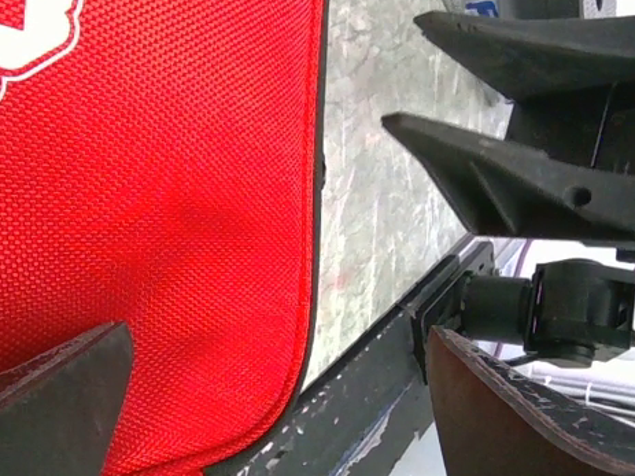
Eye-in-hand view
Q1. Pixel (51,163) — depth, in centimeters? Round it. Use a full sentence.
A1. The distance between the lens and pixel (51,163) is 13 cm.

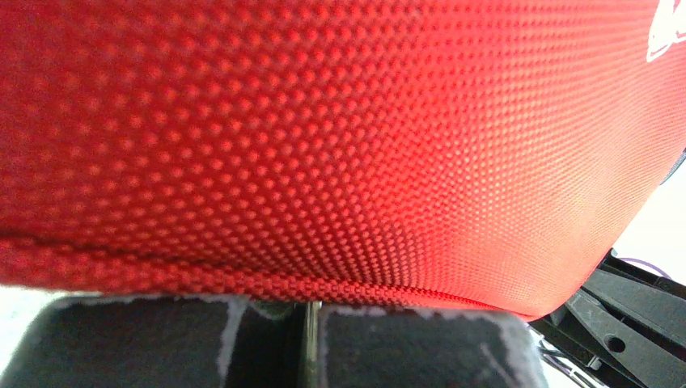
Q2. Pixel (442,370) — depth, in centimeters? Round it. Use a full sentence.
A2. The distance between the lens and pixel (442,370) is 3 cm.

